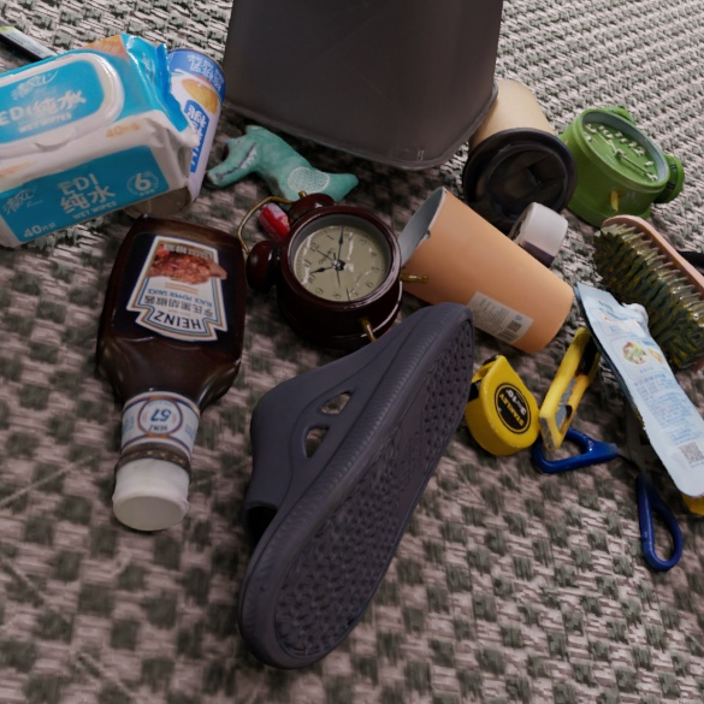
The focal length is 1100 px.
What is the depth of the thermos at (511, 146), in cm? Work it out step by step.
Edges: (509, 79), (509, 232)
Real size parallel to the image plane ≈ 12.8 cm
Size in the image = 232 - 79 = 153 px
Depth = focal length · real size / size in the image = 1100 · 12.8 / 153 = 92.0 cm
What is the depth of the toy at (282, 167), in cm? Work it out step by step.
Edges: (223, 159), (358, 184)
Real size parallel to the image plane ≈ 9.7 cm
Size in the image = √((358 - 223)² + (184 - 159)²) = 137 px
Depth = focal length · real size / size in the image = 1100 · 9.7 / 137 = 77.9 cm
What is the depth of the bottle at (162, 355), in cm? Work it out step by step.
Edges: (180, 220), (154, 531)
Real size parallel to the image plane ≈ 17.4 cm
Size in the image = √((180 - 154)² + (531 - 220)²) = 312 px
Depth = focal length · real size / size in the image = 1100 · 17.4 / 312 = 61.3 cm
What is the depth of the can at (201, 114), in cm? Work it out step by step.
Edges: (203, 53), (159, 216)
Real size parallel to the image plane ≈ 11.3 cm
Size in the image = √((203 - 159)² + (216 - 53)²) = 169 px
Depth = focal length · real size / size in the image = 1100 · 11.3 / 169 = 73.6 cm
